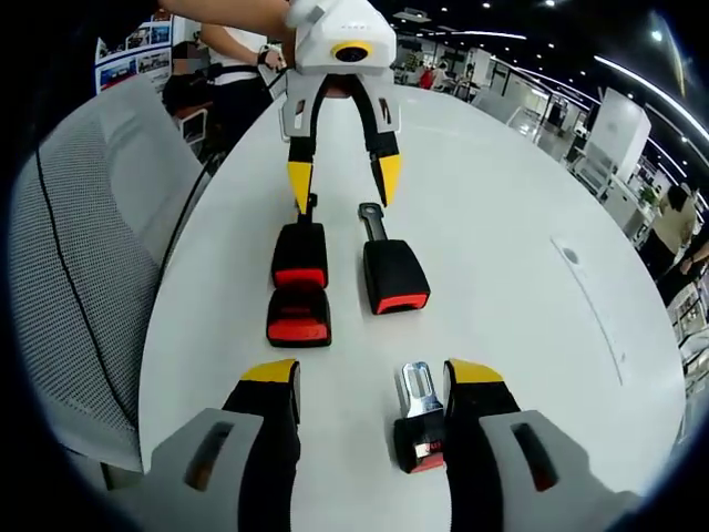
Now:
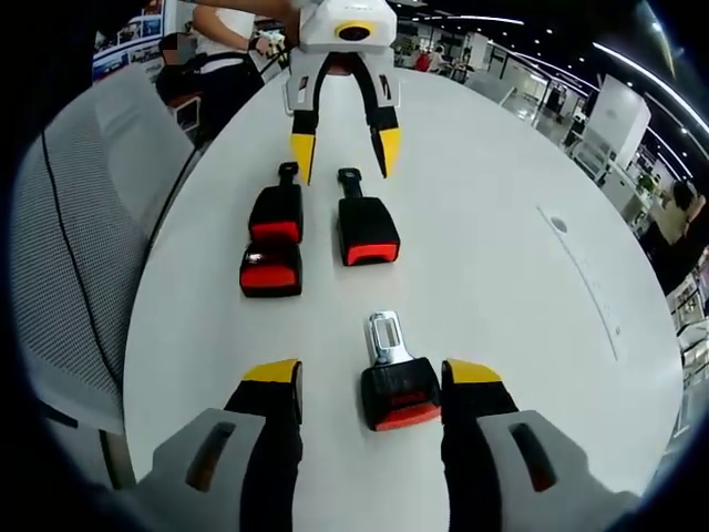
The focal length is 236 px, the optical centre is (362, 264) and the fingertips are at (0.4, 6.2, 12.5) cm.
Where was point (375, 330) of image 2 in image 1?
[406, 380]
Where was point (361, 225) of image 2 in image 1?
[389, 272]
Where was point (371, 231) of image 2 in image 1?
[400, 278]
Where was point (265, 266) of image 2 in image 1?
[295, 319]
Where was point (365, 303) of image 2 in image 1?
[395, 353]
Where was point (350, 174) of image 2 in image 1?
[371, 210]
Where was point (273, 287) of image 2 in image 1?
[303, 340]
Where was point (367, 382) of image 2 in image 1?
[399, 431]
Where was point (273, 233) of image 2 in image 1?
[298, 279]
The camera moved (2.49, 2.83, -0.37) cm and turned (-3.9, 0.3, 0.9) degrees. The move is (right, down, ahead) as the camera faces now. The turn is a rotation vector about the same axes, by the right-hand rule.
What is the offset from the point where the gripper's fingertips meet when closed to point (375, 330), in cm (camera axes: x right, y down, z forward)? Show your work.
In image 1: (406, 380)
Lens distortion: too large to triangulate
Depth by eye ≈ 17.7 cm
Right of the camera ≈ 1.1 cm
Down from the camera ≈ 5.1 cm
From the fingertips = (right, down, depth) - fingertips = (1.1, 5.1, 17.7) - (0.4, 6.2, 12.5) = (0.7, -1.1, 5.2) cm
Between the fingers? no
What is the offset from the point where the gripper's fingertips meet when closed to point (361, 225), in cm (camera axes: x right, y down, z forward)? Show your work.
In image 1: (389, 272)
Lens distortion: small
Corrected for the turn = (389, 272) rotated by (3.9, -0.3, -0.9) degrees = (388, 256)
Disparity in y = 256 - 225 = 31 px
Pixels from centre = 256 - 264 = -8 px
Depth = (focal length × move down - pixels from centre × move ahead) / disparity = (236 × 2.83 - (-8) × (-0.37)) / 31 = (667.88 - 2.96) / 31 = 664.92 / 31 = 21.4 cm
Right of the camera = (x - centre x) × depth / focal length = (361 - 362) × 21.4 / 236 = -0.1 cm
Down from the camera = (y - centre y) × depth / focal length = (225 - 264) × 21.4 / 236 = -3.5 cm
From the fingertips = (right, down, depth) - fingertips = (-0.1, -3.5, 21.4) - (0.4, 6.2, 12.5) = (-0.5, -9.7, 8.9) cm
Between the fingers? no
